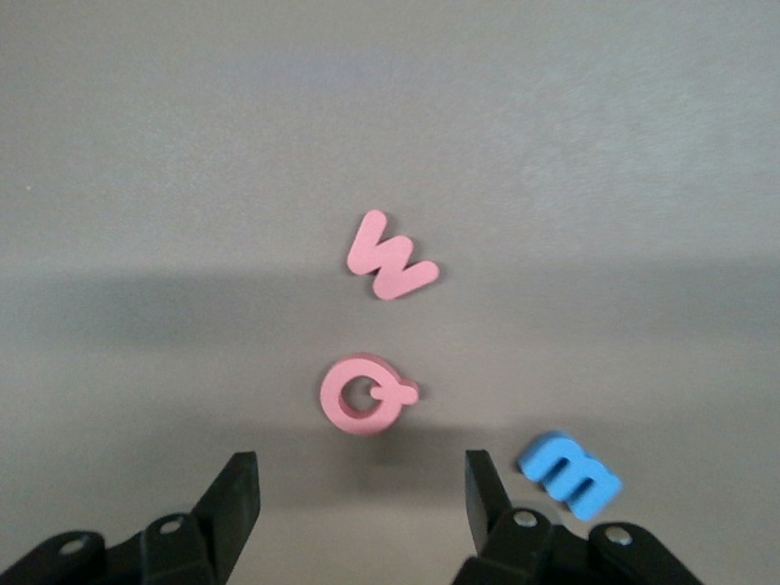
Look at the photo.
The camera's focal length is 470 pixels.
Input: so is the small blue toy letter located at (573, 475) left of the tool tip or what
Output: no
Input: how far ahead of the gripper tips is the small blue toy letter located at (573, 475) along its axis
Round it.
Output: Around 1 in forward.
